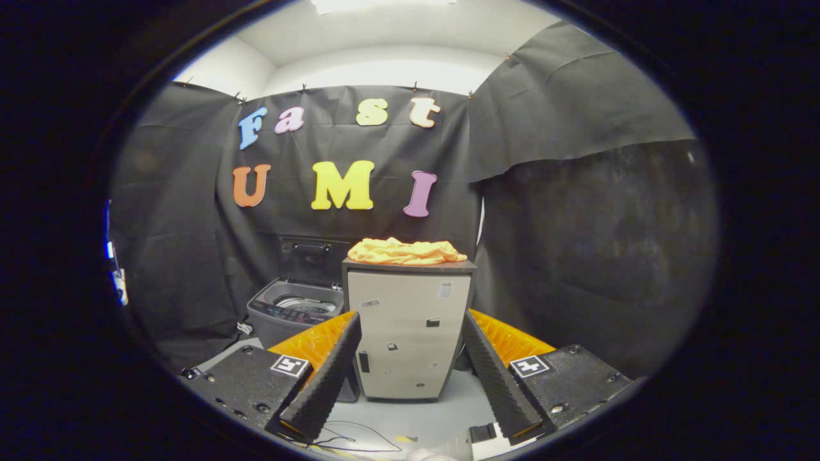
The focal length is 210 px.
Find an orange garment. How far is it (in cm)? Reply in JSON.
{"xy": [377, 251], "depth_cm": 59.7}
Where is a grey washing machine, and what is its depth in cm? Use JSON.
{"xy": [300, 299], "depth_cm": 79.2}
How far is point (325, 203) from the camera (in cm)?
107.8
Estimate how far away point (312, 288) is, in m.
0.798
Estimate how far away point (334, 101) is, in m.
0.971
